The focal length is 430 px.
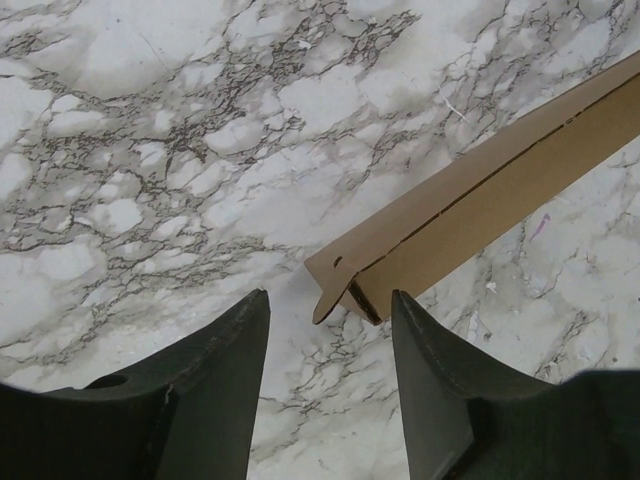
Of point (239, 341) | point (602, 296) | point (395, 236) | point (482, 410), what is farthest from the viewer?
point (602, 296)

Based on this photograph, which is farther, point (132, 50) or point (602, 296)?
point (602, 296)

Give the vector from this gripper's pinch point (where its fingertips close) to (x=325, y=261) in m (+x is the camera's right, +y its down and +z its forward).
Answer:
(0.001, -0.007, 0.121)

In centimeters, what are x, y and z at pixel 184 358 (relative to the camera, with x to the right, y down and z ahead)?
(-2.7, 2.4, 8.9)

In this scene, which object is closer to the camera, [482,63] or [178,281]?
[178,281]

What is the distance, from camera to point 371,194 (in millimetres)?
310

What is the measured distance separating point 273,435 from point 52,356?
0.489ft

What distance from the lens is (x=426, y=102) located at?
0.319 m

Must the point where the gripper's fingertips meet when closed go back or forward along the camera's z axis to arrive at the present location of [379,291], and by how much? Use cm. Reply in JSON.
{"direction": "forward", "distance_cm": 2.0}

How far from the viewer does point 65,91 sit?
29.4 centimetres

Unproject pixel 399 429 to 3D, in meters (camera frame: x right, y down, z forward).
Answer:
(0.056, 0.134, 0.300)

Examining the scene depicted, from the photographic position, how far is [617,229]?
32.8 centimetres

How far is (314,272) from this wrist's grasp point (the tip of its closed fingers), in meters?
0.135

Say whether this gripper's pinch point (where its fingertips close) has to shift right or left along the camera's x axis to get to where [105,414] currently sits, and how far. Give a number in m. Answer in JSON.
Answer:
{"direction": "left", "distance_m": 0.027}

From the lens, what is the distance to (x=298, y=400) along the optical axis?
0.967 ft

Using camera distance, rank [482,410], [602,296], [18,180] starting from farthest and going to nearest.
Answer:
[602,296] → [18,180] → [482,410]

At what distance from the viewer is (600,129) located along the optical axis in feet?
0.610

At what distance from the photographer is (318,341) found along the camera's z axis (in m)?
0.299

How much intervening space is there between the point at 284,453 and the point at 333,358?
0.232ft

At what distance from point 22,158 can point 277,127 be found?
0.163 m

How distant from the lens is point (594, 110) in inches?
7.26

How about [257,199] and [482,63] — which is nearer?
[257,199]

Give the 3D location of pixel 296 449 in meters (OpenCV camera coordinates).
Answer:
(-0.016, 0.142, 0.292)

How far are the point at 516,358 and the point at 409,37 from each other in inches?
9.97

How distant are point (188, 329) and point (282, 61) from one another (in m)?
0.196

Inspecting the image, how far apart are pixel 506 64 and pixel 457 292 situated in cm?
18.1

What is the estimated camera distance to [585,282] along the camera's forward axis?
32.2cm
